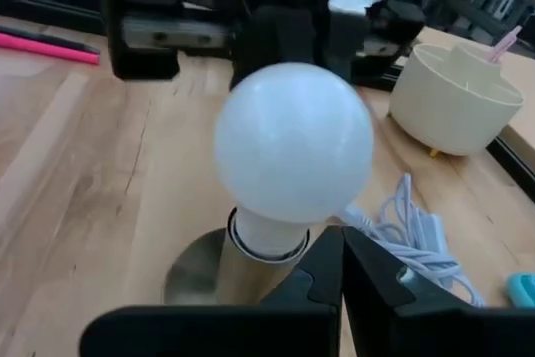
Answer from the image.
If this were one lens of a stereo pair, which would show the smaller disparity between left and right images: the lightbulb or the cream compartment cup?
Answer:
the cream compartment cup
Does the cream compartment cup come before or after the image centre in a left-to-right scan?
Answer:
after
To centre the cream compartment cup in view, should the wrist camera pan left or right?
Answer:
right
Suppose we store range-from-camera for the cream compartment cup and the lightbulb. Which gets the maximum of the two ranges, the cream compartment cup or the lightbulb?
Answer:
the cream compartment cup
